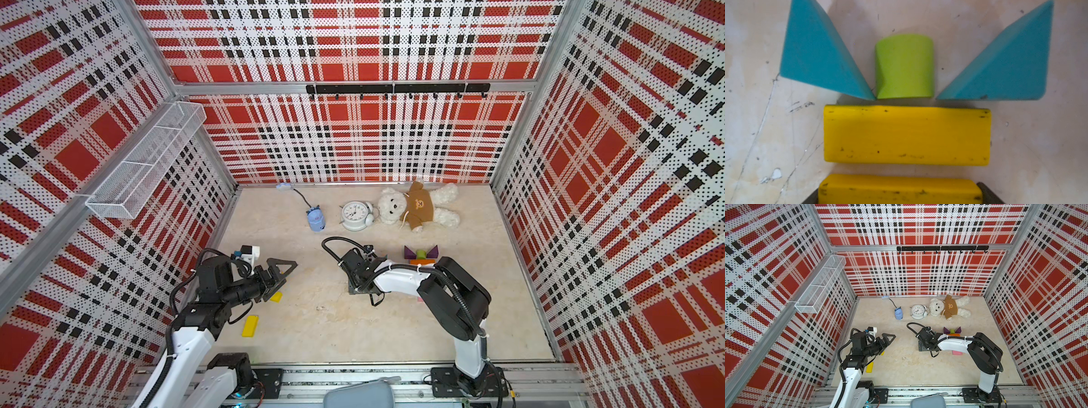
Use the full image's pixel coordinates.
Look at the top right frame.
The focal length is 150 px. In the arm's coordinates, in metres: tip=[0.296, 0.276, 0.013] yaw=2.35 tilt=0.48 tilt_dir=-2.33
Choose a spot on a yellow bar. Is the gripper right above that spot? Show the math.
Yellow bar: pixel (906, 137)
Going straight down, the gripper lands at: (895, 198)
Offset right in the picture: about 0.006 m
Offset up in the picture: about 0.038 m
Picture right, in the arm's axes = (cos(yaw), sin(yaw)) = (cos(2.35), sin(2.35)) = (-0.703, 0.711)
Picture up, in the arm's axes = (-sin(yaw), cos(yaw)) = (-0.711, -0.703)
Move = offset right * picture right + offset up * picture up = 0.006 * (-0.703, 0.711) + 0.038 * (-0.711, -0.703) = (-0.031, -0.022) m
Target = tip + move = (0.296, 0.276) + (-0.031, -0.022) = (0.265, 0.254) m
Distance to move = sqrt((-0.031)^2 + (-0.022)^2) = 0.038 m
Lined up (within 0.02 m)? 0.038 >= 0.02, so no
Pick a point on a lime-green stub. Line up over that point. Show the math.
Lime-green stub: pixel (903, 66)
Going straight down, the gripper lands at: (895, 198)
Offset right in the picture: about 0.004 m
Offset up in the picture: about 0.072 m
Picture right, in the arm's axes = (cos(yaw), sin(yaw)) = (cos(2.35), sin(2.35)) = (-0.703, 0.711)
Picture up, in the arm's axes = (-sin(yaw), cos(yaw)) = (-0.711, -0.703)
Move = offset right * picture right + offset up * picture up = 0.004 * (-0.703, 0.711) + 0.072 * (-0.711, -0.703) = (-0.054, -0.048) m
Target = tip + move = (0.296, 0.276) + (-0.054, -0.048) = (0.242, 0.228) m
Distance to move = sqrt((-0.054)^2 + (-0.048)^2) = 0.072 m
Already lined up (within 0.02 m)? 0.072 >= 0.02, so no
